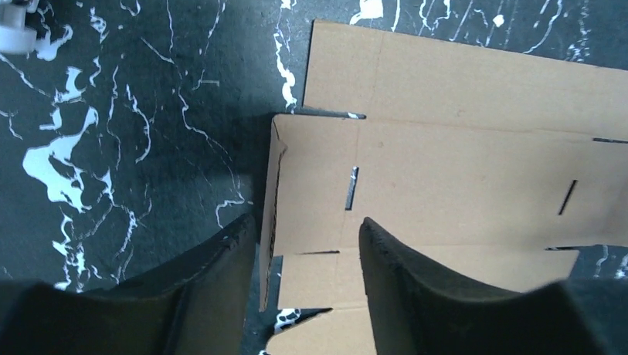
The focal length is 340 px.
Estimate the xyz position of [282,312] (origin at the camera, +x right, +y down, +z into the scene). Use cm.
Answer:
(-2.3, 9.7, 23.8)

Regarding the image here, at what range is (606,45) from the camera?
0.217 meters

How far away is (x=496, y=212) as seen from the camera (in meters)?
0.247

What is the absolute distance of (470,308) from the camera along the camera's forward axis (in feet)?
0.159

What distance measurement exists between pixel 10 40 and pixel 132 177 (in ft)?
0.253

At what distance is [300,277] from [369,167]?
89 mm

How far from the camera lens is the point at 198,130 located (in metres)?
0.180

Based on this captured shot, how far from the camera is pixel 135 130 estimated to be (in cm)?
17.3

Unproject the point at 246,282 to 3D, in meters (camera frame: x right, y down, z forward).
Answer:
(-0.027, 0.042, 0.132)

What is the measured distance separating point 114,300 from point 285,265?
0.184 m

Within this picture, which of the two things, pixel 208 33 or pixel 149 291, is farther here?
pixel 208 33

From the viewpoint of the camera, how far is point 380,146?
0.207 m

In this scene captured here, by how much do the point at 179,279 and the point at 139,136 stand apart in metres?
0.123

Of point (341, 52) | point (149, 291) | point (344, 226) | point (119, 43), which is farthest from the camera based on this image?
point (344, 226)

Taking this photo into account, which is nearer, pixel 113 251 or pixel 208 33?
pixel 208 33

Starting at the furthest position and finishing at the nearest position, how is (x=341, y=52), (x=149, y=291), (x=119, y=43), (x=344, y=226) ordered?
1. (x=344, y=226)
2. (x=341, y=52)
3. (x=119, y=43)
4. (x=149, y=291)

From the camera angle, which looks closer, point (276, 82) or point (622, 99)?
point (276, 82)

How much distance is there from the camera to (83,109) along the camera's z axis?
16.4 centimetres

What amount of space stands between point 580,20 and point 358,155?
6.32 inches

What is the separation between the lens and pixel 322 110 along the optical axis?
191 millimetres

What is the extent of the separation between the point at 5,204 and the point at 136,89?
3.68 inches

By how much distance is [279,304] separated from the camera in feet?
0.767

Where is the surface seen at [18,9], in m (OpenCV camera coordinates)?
(-0.121, -0.069, 0.135)
